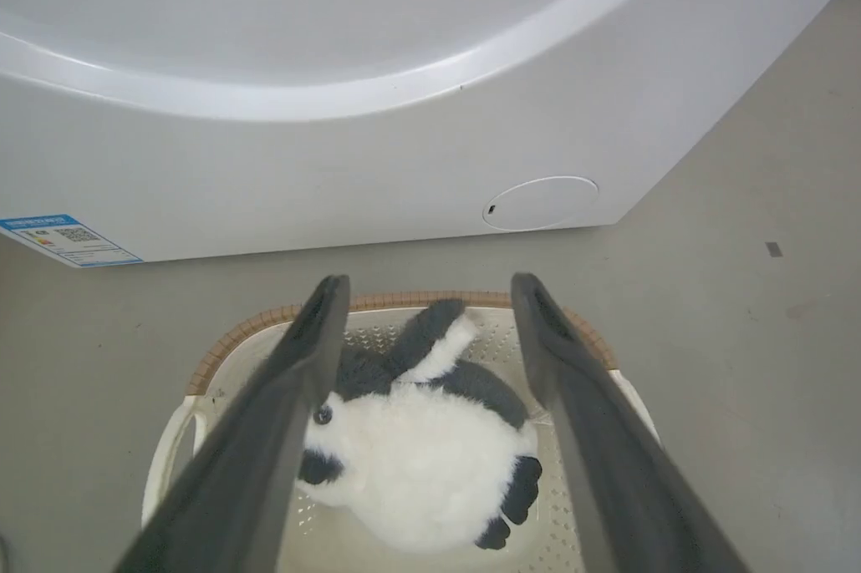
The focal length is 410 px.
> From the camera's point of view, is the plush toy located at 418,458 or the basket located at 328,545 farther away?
I'd go with the basket.
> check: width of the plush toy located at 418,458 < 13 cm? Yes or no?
no
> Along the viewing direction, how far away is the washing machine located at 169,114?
That's 25 cm.
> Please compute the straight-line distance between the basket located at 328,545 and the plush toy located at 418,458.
It's about 17 cm.
